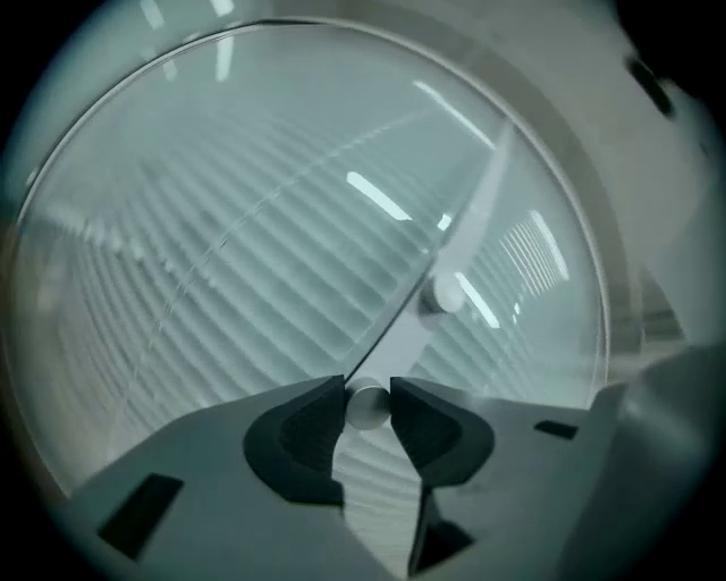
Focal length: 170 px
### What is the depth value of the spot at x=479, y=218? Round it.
I'd say 0.17 m.

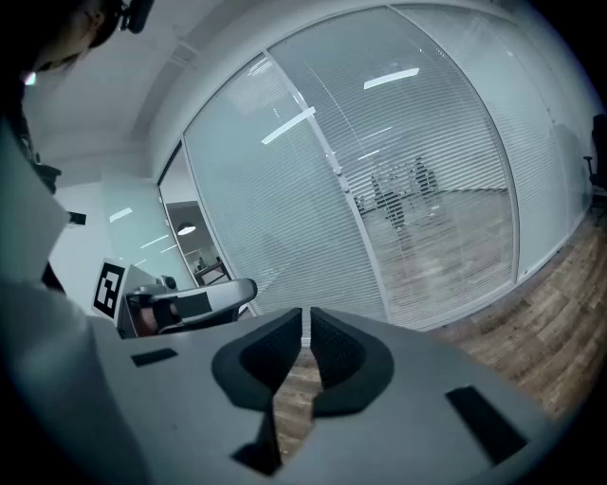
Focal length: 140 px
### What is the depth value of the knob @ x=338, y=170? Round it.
I'd say 0.70 m.

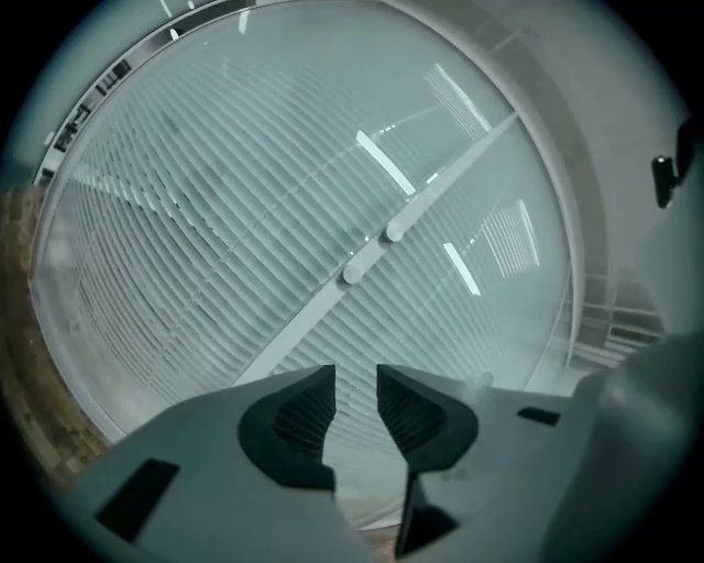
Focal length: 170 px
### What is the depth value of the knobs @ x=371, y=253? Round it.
I'd say 0.28 m.

